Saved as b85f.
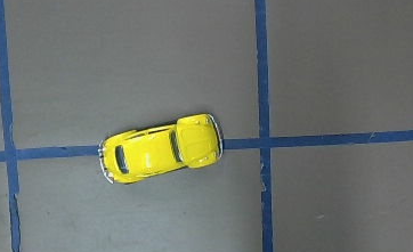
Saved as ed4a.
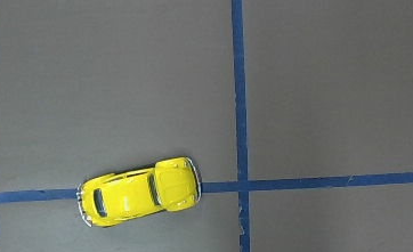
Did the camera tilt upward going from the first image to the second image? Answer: yes
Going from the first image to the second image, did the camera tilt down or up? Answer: up
